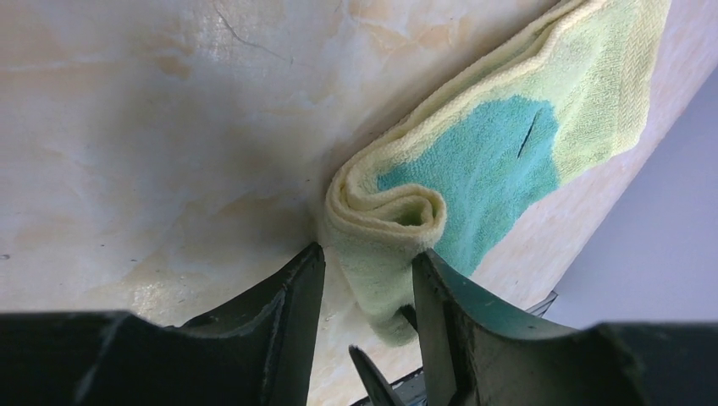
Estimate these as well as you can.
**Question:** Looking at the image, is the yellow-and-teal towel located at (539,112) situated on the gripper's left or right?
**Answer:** Right.

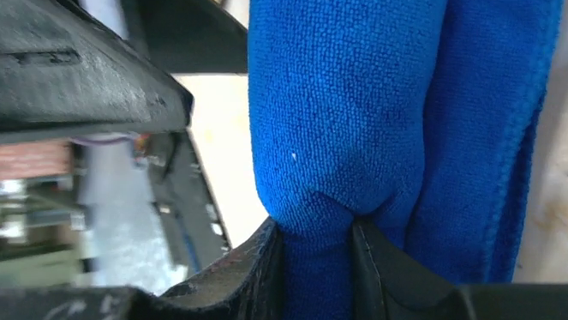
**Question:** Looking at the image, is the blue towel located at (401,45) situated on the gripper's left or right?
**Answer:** Right.

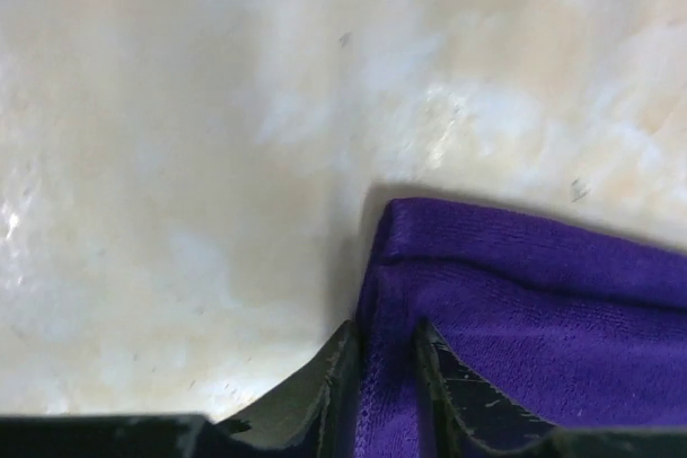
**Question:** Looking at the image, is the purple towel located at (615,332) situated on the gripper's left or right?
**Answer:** Right.

